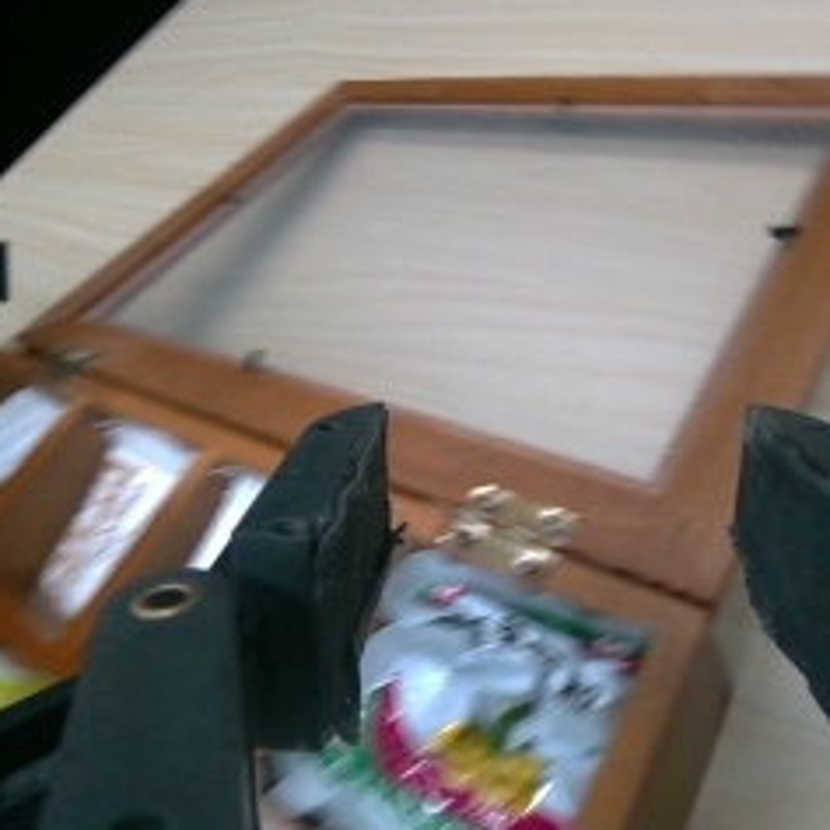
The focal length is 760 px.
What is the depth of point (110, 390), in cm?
22.5
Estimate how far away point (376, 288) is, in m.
0.289
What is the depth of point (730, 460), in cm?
15.1
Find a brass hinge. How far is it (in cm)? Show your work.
Position in the image: (509, 534)
Endpoints: (495, 570), (518, 500)
Span in pixels = √((518 - 495)² + (570 - 500)²) = 74 px
Real span ≈ 1.5 cm
Distance from the camera = focal length × real span / span in pixels = 760 × 1.5 / 74 = 15.4 cm
